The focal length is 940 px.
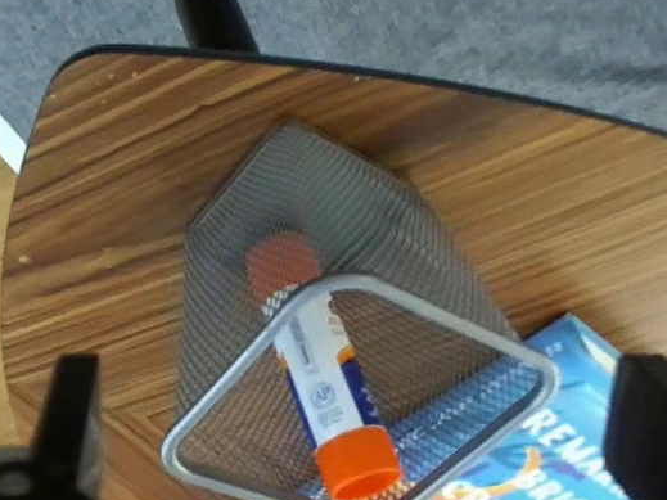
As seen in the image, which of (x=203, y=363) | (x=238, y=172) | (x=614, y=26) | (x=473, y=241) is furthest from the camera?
(x=614, y=26)

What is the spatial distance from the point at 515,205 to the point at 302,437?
134 millimetres

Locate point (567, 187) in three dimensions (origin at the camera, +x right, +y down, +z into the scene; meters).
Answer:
(0.092, -0.025, 0.402)

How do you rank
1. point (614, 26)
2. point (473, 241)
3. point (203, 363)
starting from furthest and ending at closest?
point (614, 26) → point (473, 241) → point (203, 363)

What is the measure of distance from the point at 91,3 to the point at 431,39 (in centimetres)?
31.7

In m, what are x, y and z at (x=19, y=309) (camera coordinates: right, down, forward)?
(-0.132, 0.025, 0.384)

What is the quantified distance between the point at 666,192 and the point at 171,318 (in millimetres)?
211

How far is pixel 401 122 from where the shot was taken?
1.188 ft

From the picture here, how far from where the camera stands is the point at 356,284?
265mm

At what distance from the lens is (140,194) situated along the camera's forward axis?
358 mm

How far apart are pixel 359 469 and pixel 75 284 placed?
143 mm

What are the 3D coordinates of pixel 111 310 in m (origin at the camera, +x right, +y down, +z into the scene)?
(-0.095, 0.026, 0.395)

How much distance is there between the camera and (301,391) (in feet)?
1.12

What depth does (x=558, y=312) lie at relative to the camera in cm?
45.5

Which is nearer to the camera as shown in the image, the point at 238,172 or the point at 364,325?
the point at 238,172

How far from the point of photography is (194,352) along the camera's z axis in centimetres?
30.7

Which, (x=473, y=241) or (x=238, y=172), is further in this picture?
(x=473, y=241)

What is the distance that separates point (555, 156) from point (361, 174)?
0.290ft

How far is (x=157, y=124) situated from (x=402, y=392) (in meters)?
0.20

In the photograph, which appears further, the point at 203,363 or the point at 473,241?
the point at 473,241

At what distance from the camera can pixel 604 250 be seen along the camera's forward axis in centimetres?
43.2

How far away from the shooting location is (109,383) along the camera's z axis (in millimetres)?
425

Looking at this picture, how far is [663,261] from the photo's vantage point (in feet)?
1.46
